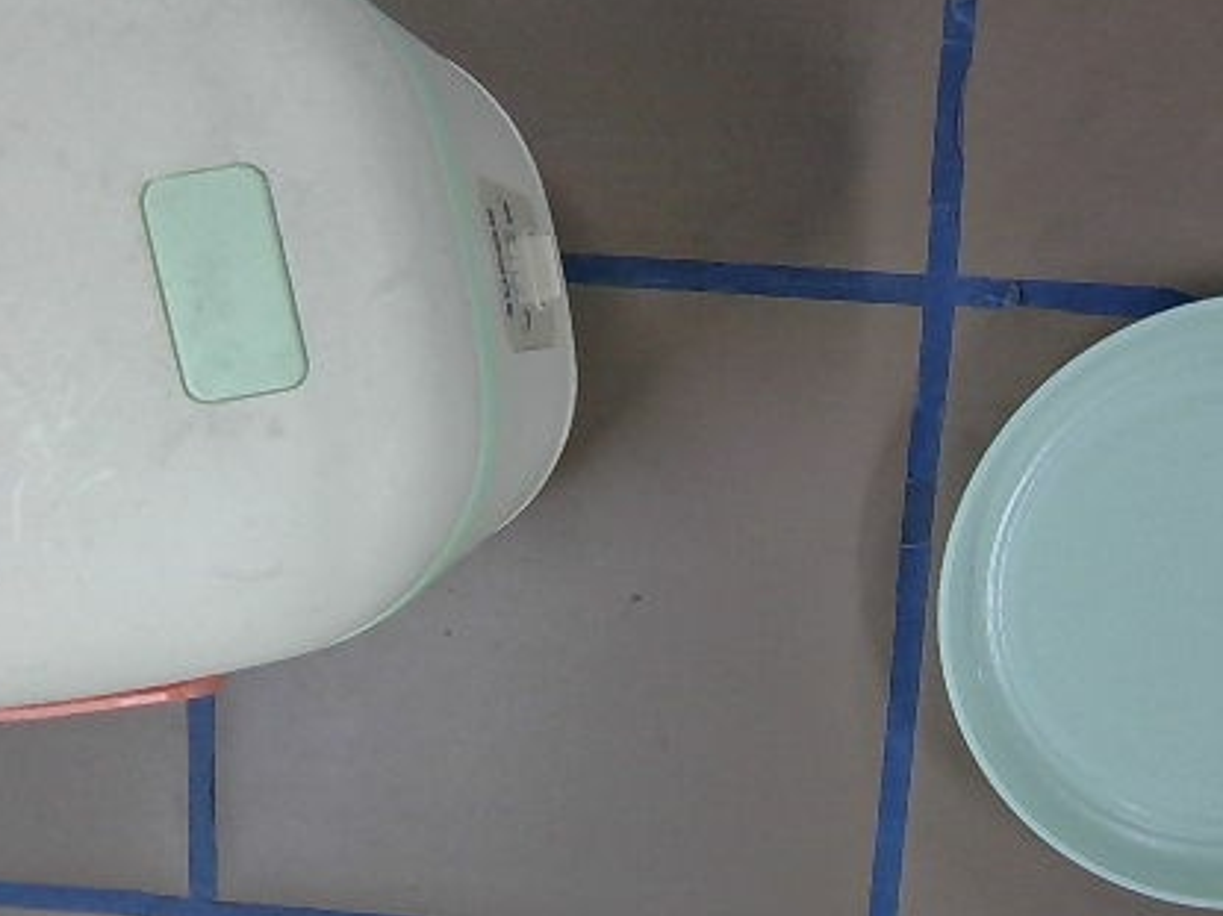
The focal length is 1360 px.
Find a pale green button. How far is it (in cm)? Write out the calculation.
Pixel: (213, 234)
Opposite edges: (200, 172), (250, 396)
Size in pixels = sqrt((250 - 200)^2 + (396 - 172)^2) = 230 px
Actual size: about 4.5 cm
Depth = focal length * actual size / size in pixels = 1360 * 4.5 / 230 = 26.6 cm
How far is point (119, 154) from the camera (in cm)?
27.0
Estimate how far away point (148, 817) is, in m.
0.496
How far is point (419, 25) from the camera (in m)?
0.442
